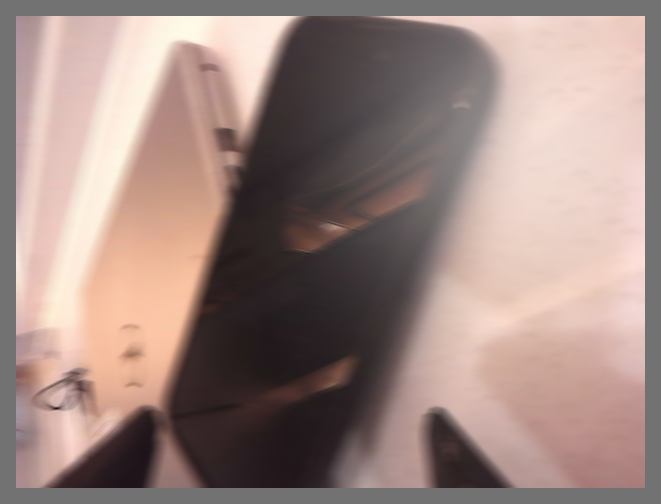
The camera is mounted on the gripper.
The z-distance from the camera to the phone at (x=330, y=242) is 0.13 m.
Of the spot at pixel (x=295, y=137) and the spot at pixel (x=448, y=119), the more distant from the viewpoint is the spot at pixel (x=295, y=137).
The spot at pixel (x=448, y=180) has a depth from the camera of 0.11 m.
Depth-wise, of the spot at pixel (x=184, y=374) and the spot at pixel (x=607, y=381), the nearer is the spot at pixel (x=607, y=381).
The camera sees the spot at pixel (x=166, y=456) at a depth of 0.22 m.
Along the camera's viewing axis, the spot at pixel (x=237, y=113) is 0.20 m out.
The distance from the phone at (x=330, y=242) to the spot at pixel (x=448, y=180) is 0.04 m.
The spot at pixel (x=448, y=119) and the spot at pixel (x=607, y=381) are 0.06 m apart.
